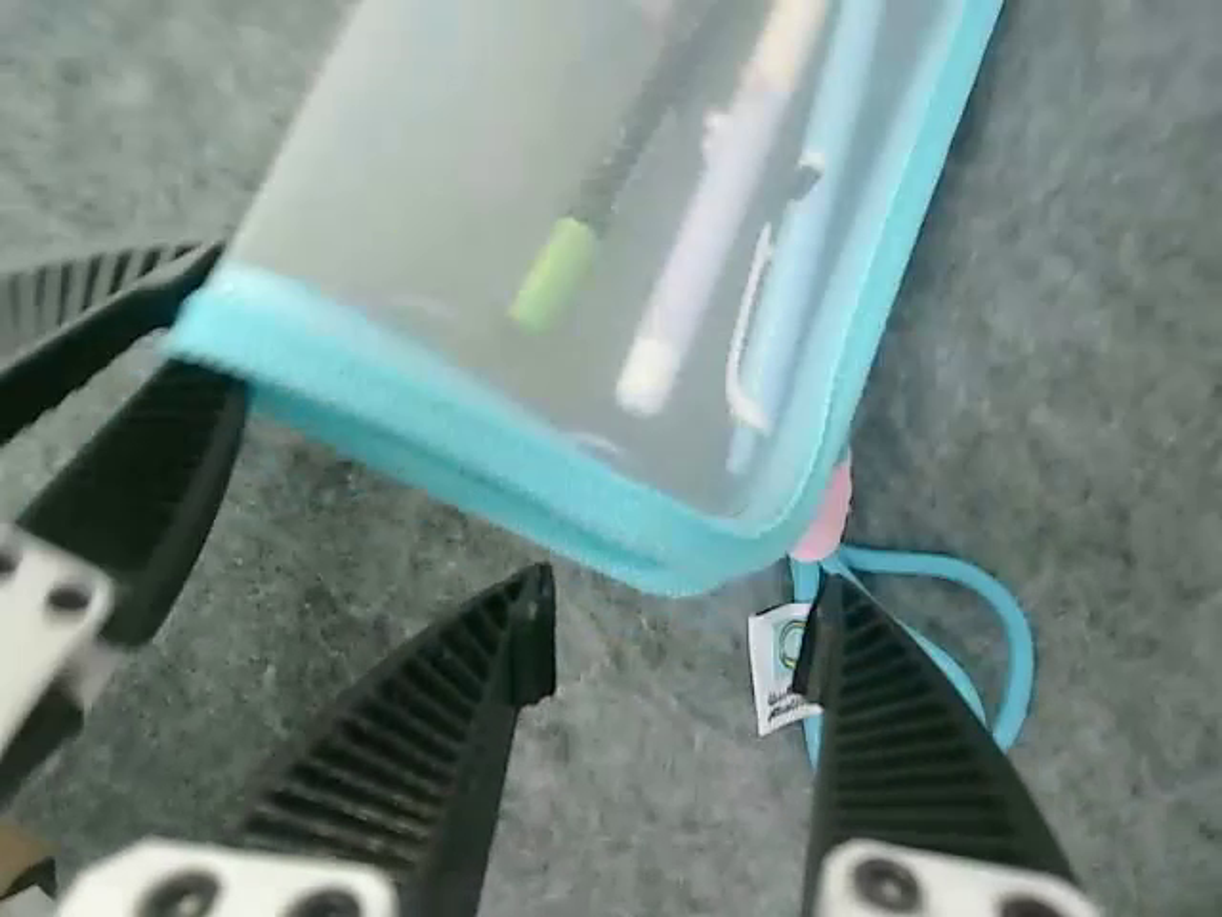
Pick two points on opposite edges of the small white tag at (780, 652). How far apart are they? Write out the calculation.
True span ≈ 3.3 cm
Endpoints: (776, 608), (789, 723)
Span in the image = √((789 - 776)² + (723 - 608)²) = 116 px
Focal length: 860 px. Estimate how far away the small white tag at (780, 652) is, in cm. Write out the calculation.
Depth = focal length · true span / span in the image = 860 · 3.3 / 116 = 24.5 cm
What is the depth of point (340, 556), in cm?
23.5
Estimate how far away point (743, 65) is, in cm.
20.9
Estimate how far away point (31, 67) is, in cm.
23.1
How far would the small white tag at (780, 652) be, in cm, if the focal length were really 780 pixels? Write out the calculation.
Depth = focal length · true span / span in the image = 780 · 3.3 / 116 = 22.2 cm
